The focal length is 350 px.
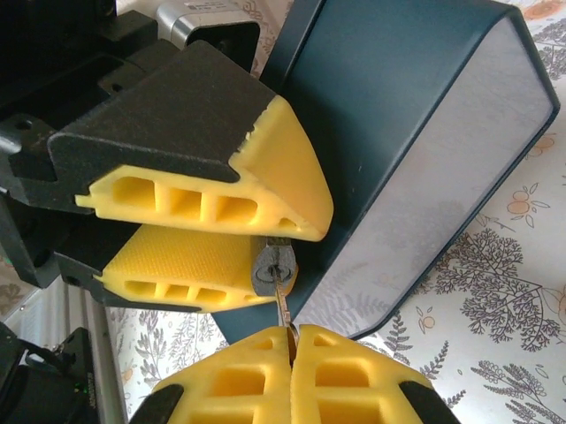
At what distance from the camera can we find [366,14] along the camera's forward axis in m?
0.122

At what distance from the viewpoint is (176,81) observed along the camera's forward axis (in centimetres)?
8.9

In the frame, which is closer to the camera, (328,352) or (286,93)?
(328,352)

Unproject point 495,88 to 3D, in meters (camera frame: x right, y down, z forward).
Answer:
(0.072, -0.042, 0.118)

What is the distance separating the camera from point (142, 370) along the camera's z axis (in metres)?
0.334

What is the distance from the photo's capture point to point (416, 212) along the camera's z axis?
0.145 metres

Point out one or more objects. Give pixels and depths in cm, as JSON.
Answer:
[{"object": "padlock", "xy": [271, 265], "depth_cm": 10.4}, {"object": "box", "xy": [416, 115], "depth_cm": 10.9}]

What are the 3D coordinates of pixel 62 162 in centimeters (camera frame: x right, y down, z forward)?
(-4.7, -1.0, 7.1)

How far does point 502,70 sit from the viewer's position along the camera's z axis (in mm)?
112

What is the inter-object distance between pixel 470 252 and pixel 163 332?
0.294 m

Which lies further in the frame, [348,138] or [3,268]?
[3,268]

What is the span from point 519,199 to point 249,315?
209 mm

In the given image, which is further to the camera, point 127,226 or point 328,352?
point 127,226

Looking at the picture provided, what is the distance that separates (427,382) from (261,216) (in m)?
0.051

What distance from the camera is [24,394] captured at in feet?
0.981

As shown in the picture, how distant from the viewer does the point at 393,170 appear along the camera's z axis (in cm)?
11.6

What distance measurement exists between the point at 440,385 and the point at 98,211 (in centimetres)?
20.6

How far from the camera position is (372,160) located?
0.118m
